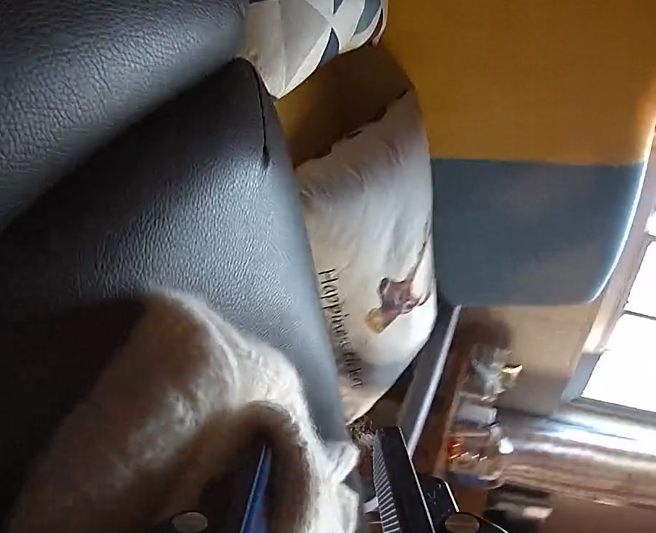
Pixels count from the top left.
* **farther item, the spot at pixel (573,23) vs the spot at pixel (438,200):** The spot at pixel (438,200).
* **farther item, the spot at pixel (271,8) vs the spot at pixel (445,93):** The spot at pixel (445,93).
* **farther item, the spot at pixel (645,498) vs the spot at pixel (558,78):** The spot at pixel (645,498).
